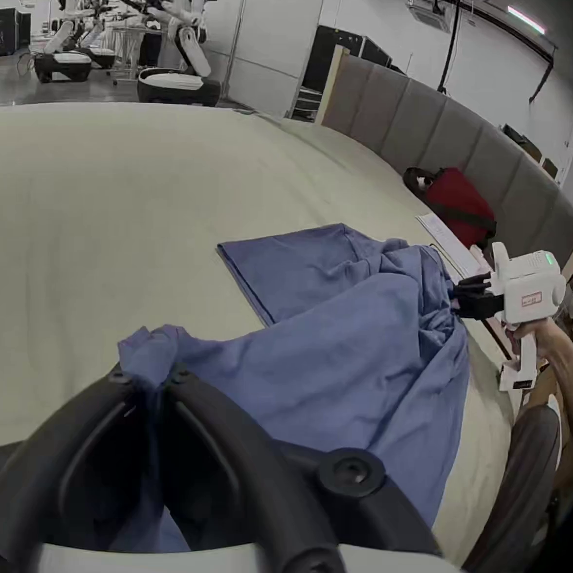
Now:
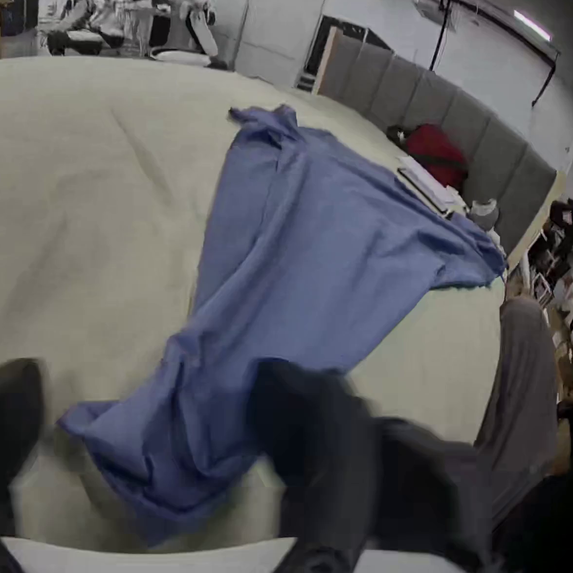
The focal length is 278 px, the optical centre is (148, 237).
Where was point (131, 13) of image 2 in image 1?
[121, 32]
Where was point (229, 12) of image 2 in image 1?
[221, 28]
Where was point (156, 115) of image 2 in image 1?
[89, 269]
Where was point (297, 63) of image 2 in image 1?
[293, 80]
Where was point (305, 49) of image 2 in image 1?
[301, 64]
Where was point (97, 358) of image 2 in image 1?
out of view
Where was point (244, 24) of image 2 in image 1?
[237, 40]
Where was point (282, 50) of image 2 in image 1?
[278, 66]
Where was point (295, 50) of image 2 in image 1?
[291, 66]
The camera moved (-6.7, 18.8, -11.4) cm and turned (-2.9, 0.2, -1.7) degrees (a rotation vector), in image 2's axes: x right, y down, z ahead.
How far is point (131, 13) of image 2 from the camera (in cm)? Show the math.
Same point in image 1: (121, 32)
Lens distortion: too large to triangulate
Depth by eye ≈ 327.2 cm
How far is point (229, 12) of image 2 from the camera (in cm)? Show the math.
Same point in image 1: (221, 28)
Lens distortion: too large to triangulate
Depth by eye ≈ 268.5 cm
